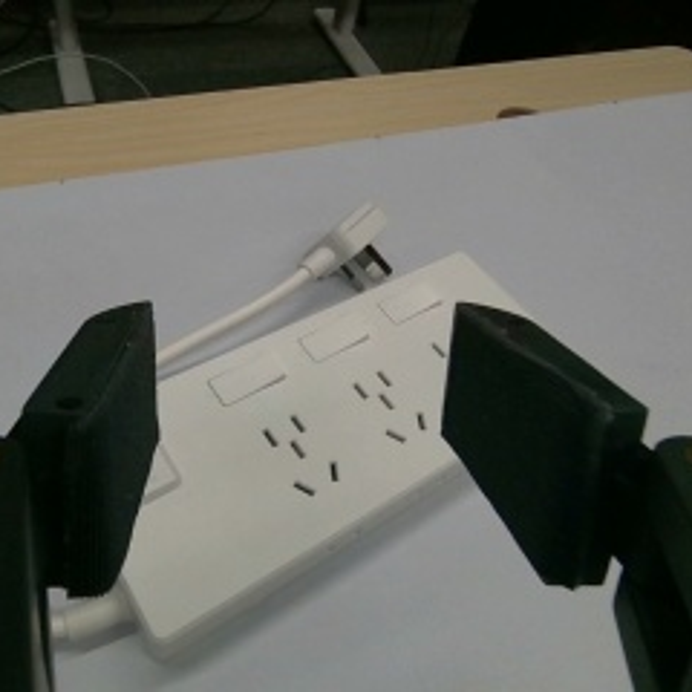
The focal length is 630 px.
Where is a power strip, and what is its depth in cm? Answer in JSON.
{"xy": [304, 451], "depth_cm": 23.6}
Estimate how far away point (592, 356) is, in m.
0.313
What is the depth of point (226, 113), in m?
0.440
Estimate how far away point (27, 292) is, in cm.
29.7
